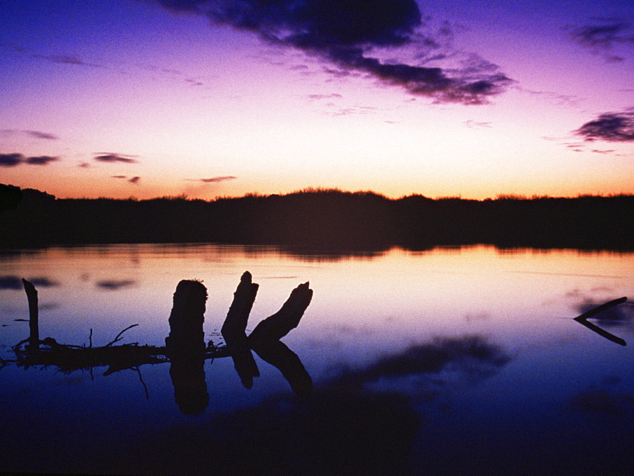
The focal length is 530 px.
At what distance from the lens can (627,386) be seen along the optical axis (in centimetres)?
1023

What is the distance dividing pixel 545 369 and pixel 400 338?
433cm

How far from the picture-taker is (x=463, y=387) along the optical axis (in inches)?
391

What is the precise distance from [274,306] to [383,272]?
15787 mm

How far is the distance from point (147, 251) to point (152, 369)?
163ft

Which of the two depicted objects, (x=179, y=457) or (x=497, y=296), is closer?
(x=179, y=457)

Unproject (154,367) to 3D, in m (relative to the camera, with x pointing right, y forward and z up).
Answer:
(-3.32, 10.86, -2.64)

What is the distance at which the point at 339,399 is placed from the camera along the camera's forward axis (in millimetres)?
9056

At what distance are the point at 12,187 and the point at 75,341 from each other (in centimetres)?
3561

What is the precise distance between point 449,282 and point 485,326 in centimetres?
1233

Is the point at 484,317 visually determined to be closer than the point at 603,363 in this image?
No

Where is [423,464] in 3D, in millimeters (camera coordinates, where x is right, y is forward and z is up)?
(1345, 6641, -2855)

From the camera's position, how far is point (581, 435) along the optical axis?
24.7 feet

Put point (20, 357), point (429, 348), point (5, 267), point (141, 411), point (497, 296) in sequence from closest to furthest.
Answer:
point (141, 411), point (20, 357), point (429, 348), point (497, 296), point (5, 267)

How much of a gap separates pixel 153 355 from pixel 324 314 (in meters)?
8.46

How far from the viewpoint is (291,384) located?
32.8ft

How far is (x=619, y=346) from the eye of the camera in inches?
553

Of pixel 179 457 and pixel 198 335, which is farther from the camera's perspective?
pixel 198 335

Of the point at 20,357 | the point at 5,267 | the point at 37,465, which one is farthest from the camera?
the point at 5,267

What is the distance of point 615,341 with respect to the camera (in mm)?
14636

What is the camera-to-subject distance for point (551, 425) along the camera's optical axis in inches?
310

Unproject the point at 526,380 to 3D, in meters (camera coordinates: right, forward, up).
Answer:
(4.19, 10.47, -2.85)

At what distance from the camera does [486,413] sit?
8429 mm
